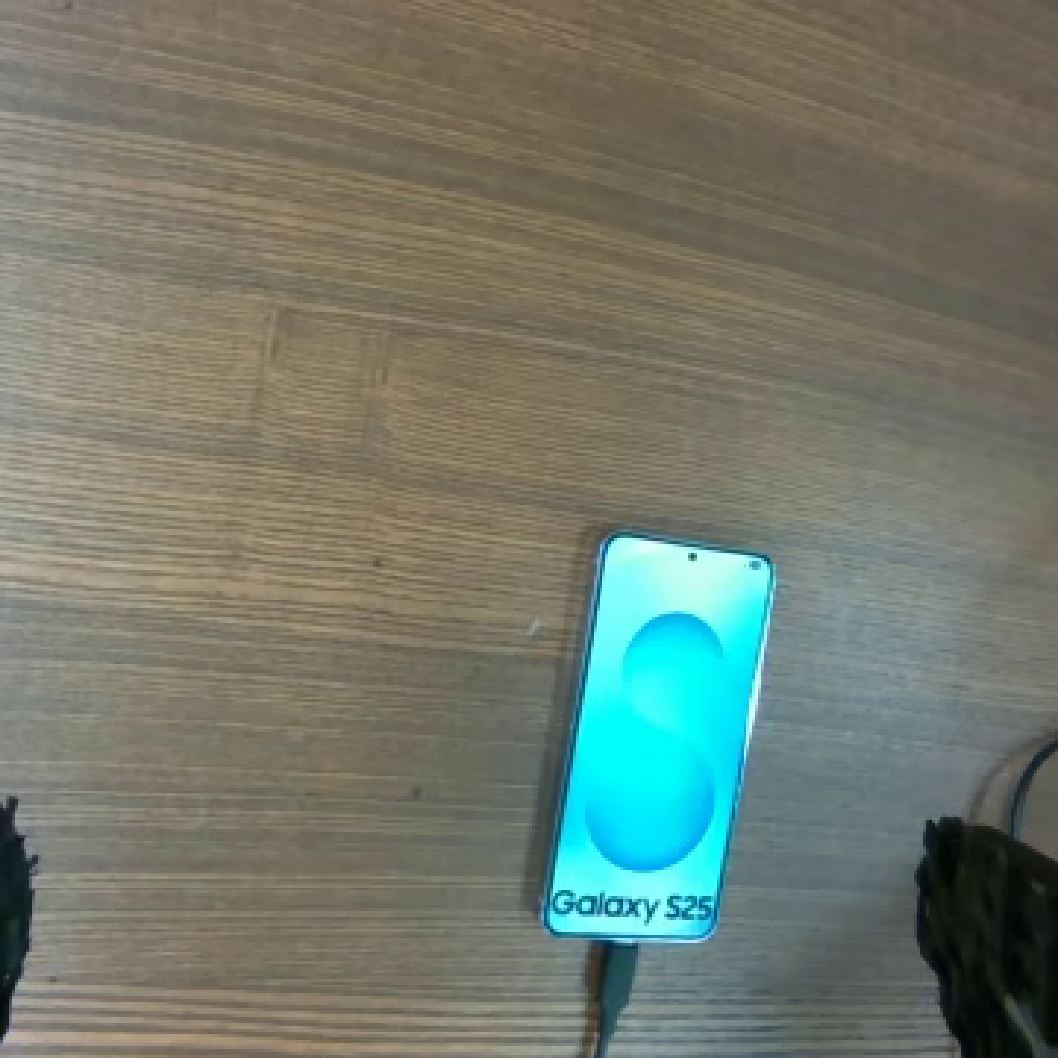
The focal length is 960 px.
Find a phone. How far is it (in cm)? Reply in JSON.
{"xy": [683, 592], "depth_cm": 34.3}
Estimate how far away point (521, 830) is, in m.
0.339
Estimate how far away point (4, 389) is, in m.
0.284
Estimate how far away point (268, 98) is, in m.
0.302
